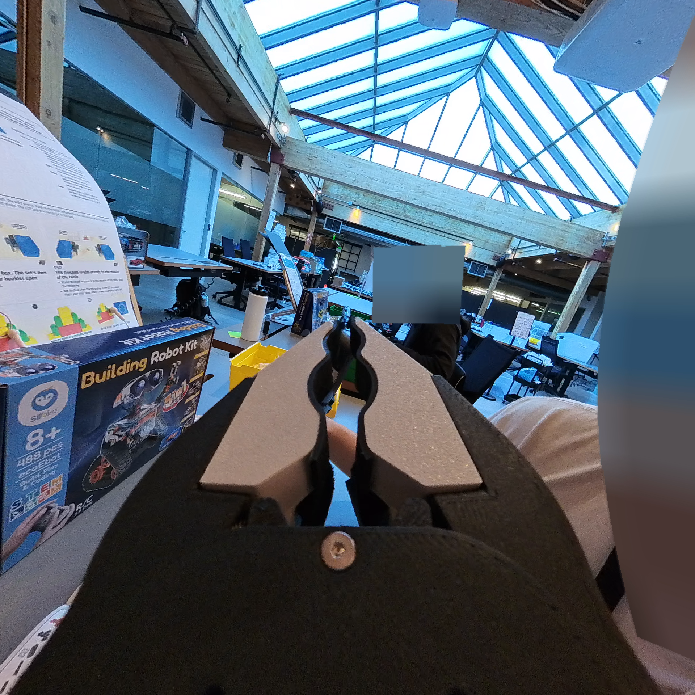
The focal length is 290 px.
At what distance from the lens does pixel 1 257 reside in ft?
1.103

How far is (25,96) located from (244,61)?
3.315m

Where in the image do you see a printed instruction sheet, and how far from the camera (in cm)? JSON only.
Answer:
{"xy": [49, 233], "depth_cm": 39.3}

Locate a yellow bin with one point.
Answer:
(252,361)

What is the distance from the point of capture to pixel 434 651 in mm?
40

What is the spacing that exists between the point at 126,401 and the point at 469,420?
44.7 cm

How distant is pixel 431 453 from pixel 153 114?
6605 millimetres

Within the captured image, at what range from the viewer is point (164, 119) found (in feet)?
15.818

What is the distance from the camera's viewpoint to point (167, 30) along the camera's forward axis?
387.2 cm

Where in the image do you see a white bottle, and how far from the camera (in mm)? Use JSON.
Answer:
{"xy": [253, 314], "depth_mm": 1137}

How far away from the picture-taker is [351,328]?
0.409 feet

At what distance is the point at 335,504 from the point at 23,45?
3635 millimetres

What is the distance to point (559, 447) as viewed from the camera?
0.359 meters

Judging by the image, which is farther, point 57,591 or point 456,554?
point 57,591

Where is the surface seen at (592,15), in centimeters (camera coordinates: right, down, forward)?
(122.9, -166.5, 146.4)

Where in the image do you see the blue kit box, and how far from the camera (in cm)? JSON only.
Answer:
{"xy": [113, 406], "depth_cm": 36.5}

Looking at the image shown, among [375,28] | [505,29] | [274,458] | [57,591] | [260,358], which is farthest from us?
[375,28]

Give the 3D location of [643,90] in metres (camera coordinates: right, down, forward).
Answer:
(4.460, -3.871, 4.389)

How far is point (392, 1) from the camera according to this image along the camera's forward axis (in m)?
4.421

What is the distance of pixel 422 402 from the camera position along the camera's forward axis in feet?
0.280

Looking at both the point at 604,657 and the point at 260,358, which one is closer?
the point at 604,657
